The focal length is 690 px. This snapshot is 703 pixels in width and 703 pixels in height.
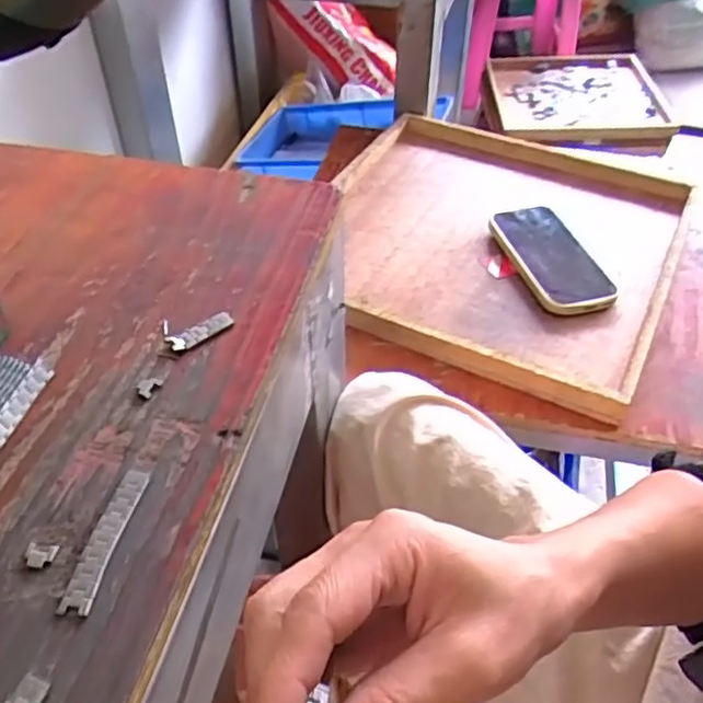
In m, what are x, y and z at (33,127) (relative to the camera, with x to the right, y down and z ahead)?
(-0.537, -0.378, 1.164)

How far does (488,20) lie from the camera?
1798 mm

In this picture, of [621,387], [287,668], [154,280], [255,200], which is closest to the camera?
[287,668]

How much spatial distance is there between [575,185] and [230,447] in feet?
2.207

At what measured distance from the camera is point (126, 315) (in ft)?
1.287

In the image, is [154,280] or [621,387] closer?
[154,280]

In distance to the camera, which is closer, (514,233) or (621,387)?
(621,387)

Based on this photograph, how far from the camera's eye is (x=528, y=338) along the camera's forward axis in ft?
2.216

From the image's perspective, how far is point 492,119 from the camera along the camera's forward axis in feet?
5.884

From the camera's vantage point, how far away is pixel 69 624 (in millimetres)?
266

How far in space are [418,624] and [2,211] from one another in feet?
1.334

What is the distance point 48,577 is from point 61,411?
0.091m

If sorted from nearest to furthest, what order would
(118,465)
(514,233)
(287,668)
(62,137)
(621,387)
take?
(287,668)
(118,465)
(621,387)
(514,233)
(62,137)

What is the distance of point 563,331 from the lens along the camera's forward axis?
68.5 centimetres

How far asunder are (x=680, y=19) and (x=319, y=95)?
134.1cm

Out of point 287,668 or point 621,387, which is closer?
point 287,668

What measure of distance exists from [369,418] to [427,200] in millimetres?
390

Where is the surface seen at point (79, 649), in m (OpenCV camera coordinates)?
(-0.102, 0.112, 0.259)

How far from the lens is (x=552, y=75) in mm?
1739

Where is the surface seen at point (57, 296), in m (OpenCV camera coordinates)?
(-0.173, -0.032, 0.405)

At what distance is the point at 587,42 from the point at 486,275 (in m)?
1.901

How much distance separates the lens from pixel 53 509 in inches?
11.96

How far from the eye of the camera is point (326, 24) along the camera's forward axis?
1437 mm
